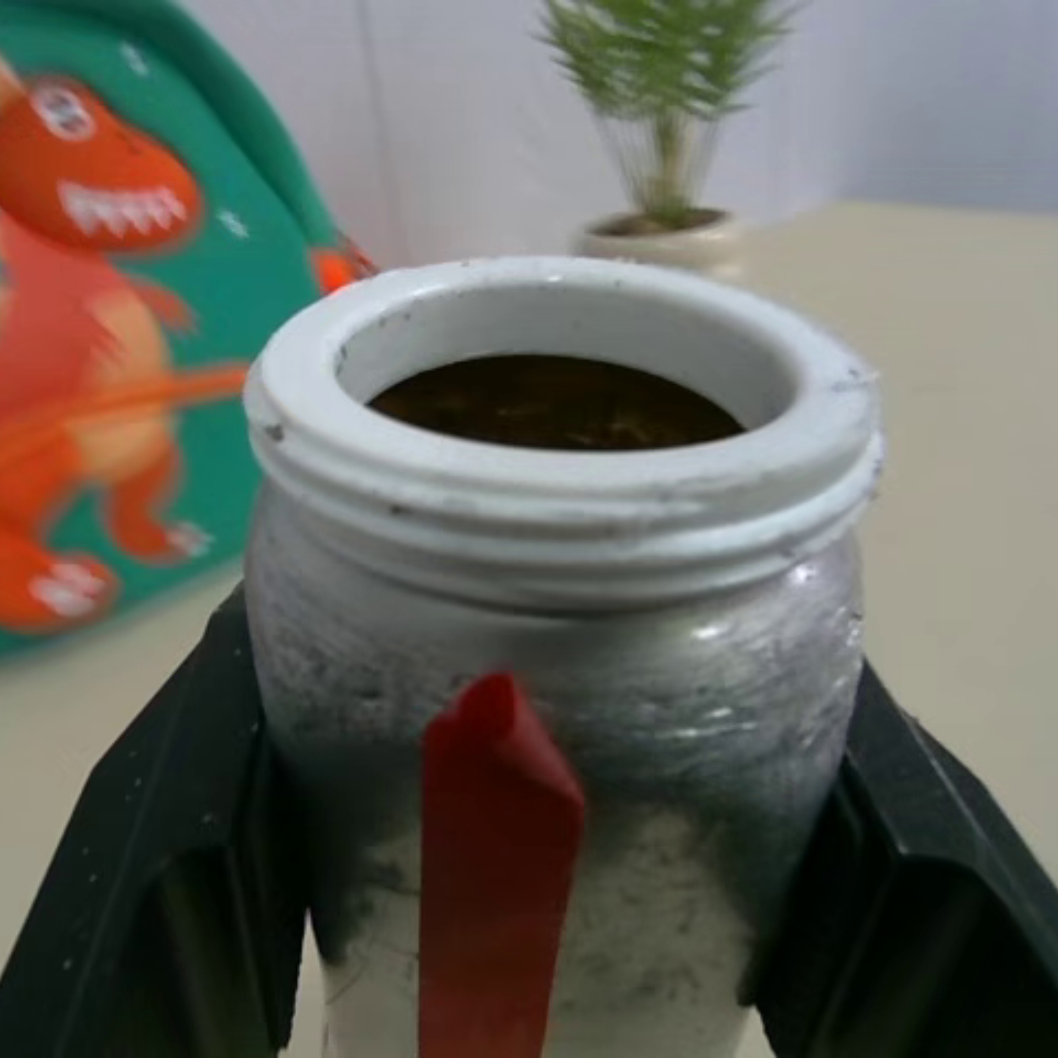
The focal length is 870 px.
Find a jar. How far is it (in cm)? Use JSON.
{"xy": [666, 596], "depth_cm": 5.2}
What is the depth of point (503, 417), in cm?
7.5
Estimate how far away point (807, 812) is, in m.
0.060
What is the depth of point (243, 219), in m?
0.377
